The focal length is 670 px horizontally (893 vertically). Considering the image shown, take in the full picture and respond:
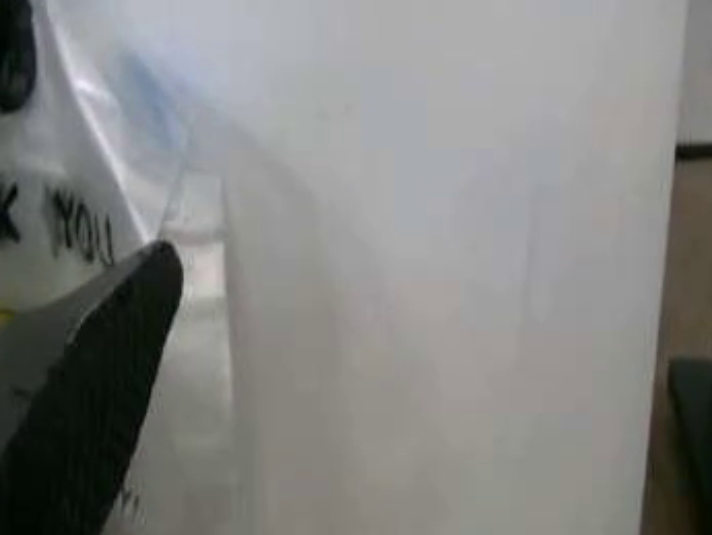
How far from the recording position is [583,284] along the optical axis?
0.550m

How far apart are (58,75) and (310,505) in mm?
315

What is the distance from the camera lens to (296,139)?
1.645ft

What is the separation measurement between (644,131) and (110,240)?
406mm

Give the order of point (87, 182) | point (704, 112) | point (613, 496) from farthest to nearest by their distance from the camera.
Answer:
point (704, 112)
point (613, 496)
point (87, 182)

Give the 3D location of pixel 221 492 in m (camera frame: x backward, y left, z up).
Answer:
(-0.479, 0.094, -0.119)

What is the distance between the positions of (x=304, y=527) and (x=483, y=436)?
163 mm

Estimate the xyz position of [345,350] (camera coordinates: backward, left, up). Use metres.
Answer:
(-0.542, 0.008, -0.050)

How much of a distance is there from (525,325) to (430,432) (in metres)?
0.104

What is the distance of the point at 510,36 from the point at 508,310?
16.5 centimetres

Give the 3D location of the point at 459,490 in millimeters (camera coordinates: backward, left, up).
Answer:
(-581, -90, -145)

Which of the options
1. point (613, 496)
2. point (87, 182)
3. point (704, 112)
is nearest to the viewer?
point (87, 182)

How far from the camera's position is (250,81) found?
1.605 ft

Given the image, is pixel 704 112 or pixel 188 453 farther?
pixel 704 112

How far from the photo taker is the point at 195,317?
1.517 ft

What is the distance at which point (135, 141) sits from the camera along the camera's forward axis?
463 millimetres

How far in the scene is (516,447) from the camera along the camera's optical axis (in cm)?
57.8

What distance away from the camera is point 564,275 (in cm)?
54.6

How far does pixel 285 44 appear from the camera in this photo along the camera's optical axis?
1.593ft

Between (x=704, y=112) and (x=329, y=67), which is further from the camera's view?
(x=704, y=112)

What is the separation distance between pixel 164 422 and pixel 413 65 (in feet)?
0.860

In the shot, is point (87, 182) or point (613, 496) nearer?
point (87, 182)

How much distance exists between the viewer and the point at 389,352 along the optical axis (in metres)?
0.546
